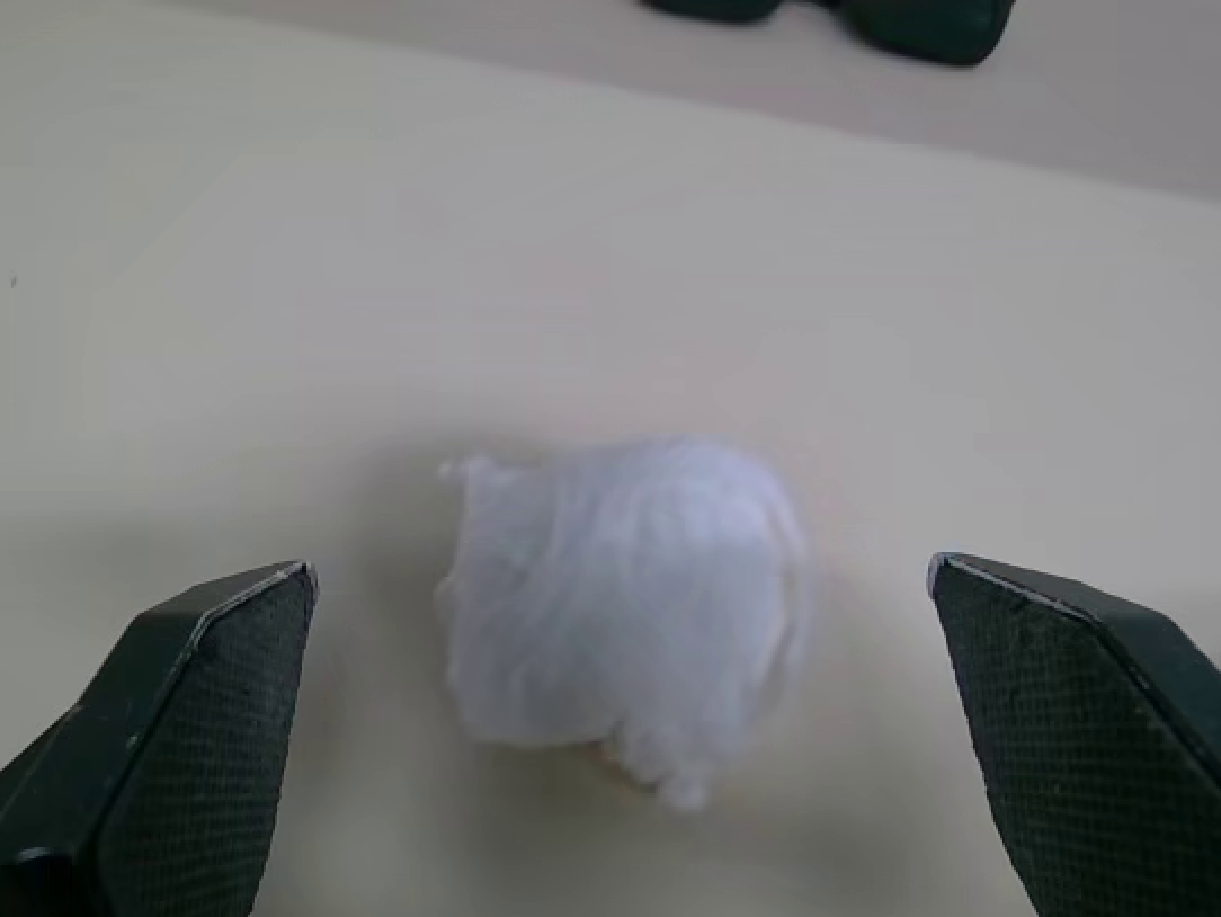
breadth of the white crumpled wad (cm): 4.7
